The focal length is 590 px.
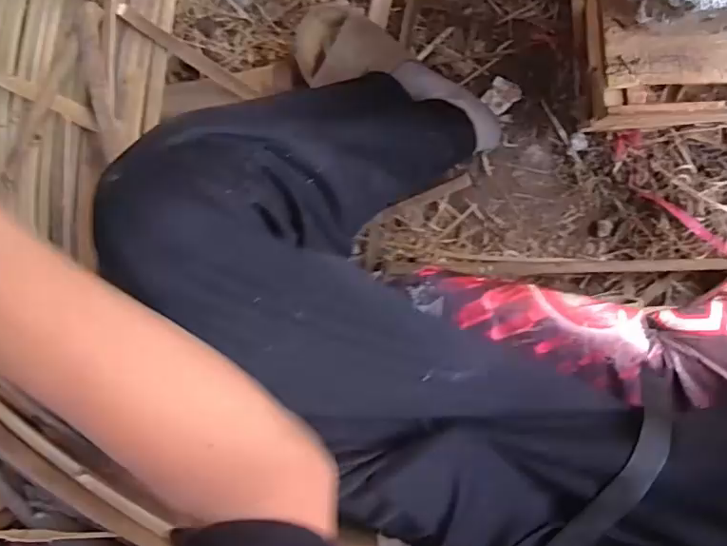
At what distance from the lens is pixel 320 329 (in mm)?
325

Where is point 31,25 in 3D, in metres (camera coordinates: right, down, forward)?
(-0.585, -0.348, 0.798)

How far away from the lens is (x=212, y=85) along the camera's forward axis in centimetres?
75.4

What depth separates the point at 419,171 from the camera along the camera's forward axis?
52.8cm

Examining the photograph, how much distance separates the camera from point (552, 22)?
646 mm

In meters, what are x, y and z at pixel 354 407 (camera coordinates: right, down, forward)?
(-0.008, 0.079, 0.340)

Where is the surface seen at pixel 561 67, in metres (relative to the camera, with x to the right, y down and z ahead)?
(0.240, -0.252, 0.657)

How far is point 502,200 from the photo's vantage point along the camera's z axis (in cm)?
72.7

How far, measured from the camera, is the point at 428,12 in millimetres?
707

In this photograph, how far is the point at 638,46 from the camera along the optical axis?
1.095ft

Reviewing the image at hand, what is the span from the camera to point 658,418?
348 millimetres

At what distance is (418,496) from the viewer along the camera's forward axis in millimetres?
356
